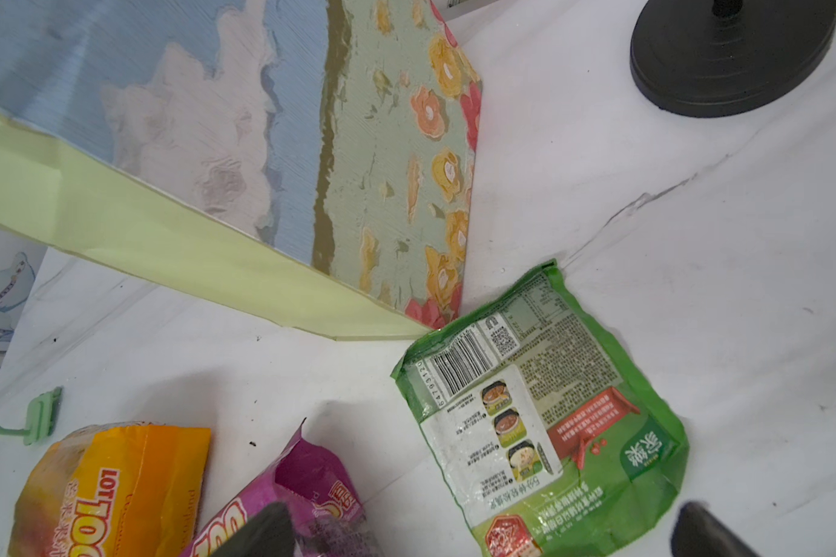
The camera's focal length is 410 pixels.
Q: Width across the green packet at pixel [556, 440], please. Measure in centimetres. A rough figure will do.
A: ~12 centimetres
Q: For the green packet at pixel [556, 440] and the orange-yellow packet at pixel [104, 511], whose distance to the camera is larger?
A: the orange-yellow packet
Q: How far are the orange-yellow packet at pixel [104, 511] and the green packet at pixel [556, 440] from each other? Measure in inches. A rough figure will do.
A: ~12 inches
